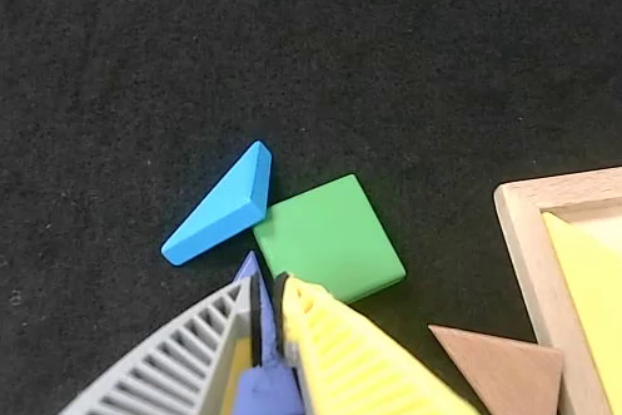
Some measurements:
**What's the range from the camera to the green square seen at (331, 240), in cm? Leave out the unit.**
16.7

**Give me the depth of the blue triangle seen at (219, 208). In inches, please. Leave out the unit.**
6.5

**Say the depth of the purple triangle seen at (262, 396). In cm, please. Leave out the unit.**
14.9

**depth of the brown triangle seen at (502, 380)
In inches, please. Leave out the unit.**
6.1

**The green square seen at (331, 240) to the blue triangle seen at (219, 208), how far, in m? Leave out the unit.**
0.034

